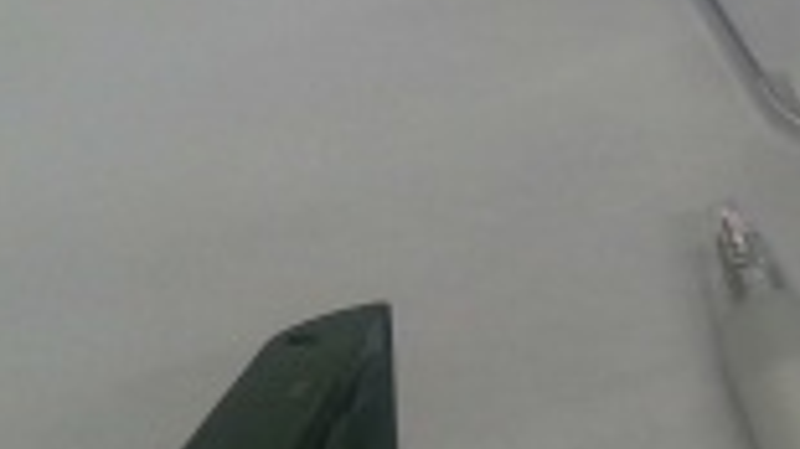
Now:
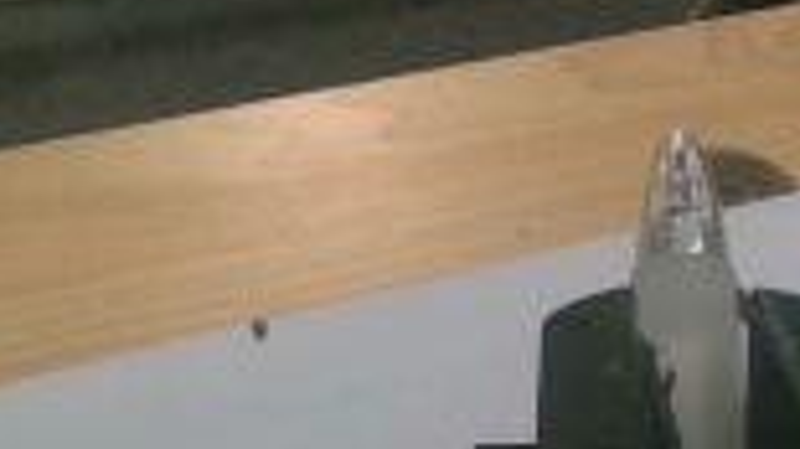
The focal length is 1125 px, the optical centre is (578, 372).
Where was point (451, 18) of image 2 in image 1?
out of view
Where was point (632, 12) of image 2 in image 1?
out of view
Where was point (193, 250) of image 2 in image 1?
out of view
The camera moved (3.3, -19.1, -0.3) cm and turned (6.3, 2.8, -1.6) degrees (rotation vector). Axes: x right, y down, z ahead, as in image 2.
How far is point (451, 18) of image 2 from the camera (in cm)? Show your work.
In image 1: out of view, so can't triangulate
Estimated depth ≈ 142.7 cm
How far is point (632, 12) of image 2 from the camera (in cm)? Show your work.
In image 1: out of view, so can't triangulate
Estimated depth ≈ 147.4 cm
